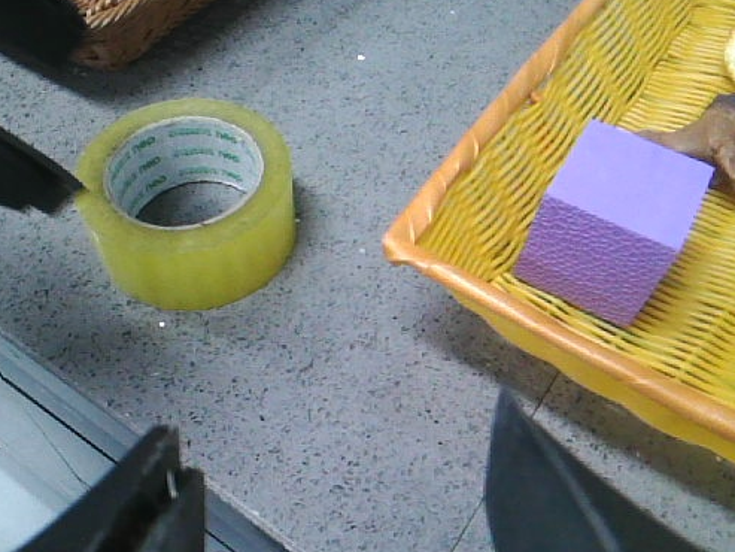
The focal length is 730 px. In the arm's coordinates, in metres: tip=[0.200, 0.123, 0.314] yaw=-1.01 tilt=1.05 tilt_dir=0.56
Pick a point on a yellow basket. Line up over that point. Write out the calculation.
Yellow basket: at (708, 364)
Spot straight below the gripper: below the image
Offset right in the image ≈ 0.168 m
Offset up in the image ≈ 0.133 m
Image right, in the arm's axes = (cos(yaw), sin(yaw)) = (cos(-1.01), sin(-1.01)) = (0.532, -0.847)
Image up, in the arm's axes = (-sin(yaw), cos(yaw)) = (0.847, 0.532)
Move = offset right · image right + offset up · image up = 0.168 · (0.532, -0.847) + 0.133 · (0.847, 0.532) = (0.202, -0.072) m
New position = tip + move = (0.200, 0.123) + (0.202, -0.072) = (0.402, 0.051) m
Length of the move = √(0.202² + (-0.072)²) = 0.214 m
Lined up to begin with (within 0.02 m)? 0.214 ≥ 0.02, so no
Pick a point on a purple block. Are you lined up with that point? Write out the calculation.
Purple block: at (622, 200)
Spot straight below the gripper: below the image
Offset right in the image ≈ 0.123 m
Offset up in the image ≈ 0.175 m
Image right, in the arm's axes = (cos(yaw), sin(yaw)) = (cos(-1.01), sin(-1.01)) = (0.532, -0.847)
Image up, in the arm's axes = (-sin(yaw), cos(yaw)) = (0.847, 0.532)
Move = offset right · image right + offset up · image up = 0.123 · (0.532, -0.847) + 0.175 · (0.847, 0.532) = (0.214, -0.011) m
New position = tip + move = (0.200, 0.123) + (0.214, -0.011) = (0.414, 0.112) m
Length of the move = √(0.214² + (-0.011)²) = 0.214 m
Lined up (within 0.02 m)? 0.214 ≥ 0.02, so no
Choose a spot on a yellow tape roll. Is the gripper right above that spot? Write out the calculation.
Yellow tape roll: at (172, 143)
Spot straight below the gripper: below the image
Offset right in the image ≈ -0.091 m
Offset up in the image ≈ 0.267 m
Image right, in the arm's axes = (cos(yaw), sin(yaw)) = (cos(-1.01), sin(-1.01)) = (0.532, -0.847)
Image up, in the arm's axes = (-sin(yaw), cos(yaw)) = (0.847, 0.532)
Move = offset right · image right + offset up · image up = -0.091 · (0.532, -0.847) + 0.267 · (0.847, 0.532) = (0.178, 0.219) m
New position = tip + move = (0.200, 0.123) + (0.178, 0.219) = (0.378, 0.342) m
Length of the move = √(0.178² + 0.219²) = 0.282 m
Lined up (within 0.02 m)? 0.282 ≥ 0.02, so no
